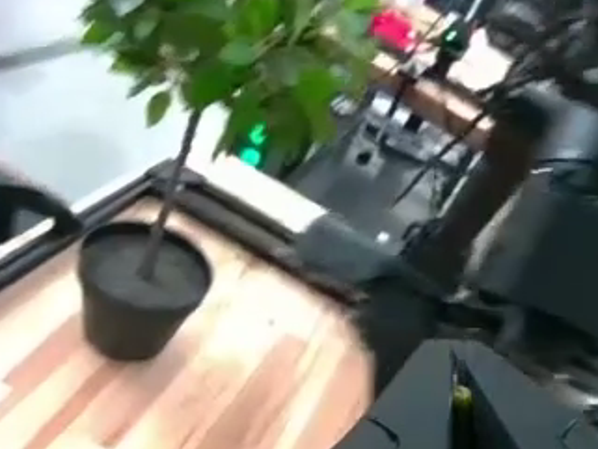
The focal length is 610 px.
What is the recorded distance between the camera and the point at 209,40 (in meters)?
0.394

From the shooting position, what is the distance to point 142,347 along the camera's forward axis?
1.976 ft

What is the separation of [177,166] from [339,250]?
0.350 meters

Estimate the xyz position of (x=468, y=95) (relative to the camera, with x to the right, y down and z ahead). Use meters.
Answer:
(0.487, -0.369, 1.701)

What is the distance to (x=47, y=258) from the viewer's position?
0.689 metres

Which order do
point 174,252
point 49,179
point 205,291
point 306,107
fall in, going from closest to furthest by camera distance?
point 306,107
point 205,291
point 174,252
point 49,179

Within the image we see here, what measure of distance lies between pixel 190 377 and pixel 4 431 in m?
0.166

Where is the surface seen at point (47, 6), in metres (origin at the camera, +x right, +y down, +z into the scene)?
(-1.146, -1.009, 3.135)

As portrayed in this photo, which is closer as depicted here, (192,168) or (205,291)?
(205,291)

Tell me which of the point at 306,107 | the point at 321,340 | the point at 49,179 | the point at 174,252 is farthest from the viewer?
the point at 49,179

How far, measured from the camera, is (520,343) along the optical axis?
0.189 meters

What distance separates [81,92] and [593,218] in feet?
8.935

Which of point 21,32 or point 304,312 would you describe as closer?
point 304,312

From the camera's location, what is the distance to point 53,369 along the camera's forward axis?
0.586m

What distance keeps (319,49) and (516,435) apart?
1.311 ft

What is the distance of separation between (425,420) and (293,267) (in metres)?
0.745

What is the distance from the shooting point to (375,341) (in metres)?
0.208

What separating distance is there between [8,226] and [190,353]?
24.4 cm

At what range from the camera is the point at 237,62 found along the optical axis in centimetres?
38.7

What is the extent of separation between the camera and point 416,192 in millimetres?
2746

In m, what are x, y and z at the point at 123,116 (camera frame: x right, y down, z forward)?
(-0.689, -0.431, 2.642)

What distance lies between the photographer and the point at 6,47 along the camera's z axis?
271.1cm

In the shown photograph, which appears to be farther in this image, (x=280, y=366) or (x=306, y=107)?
(x=280, y=366)
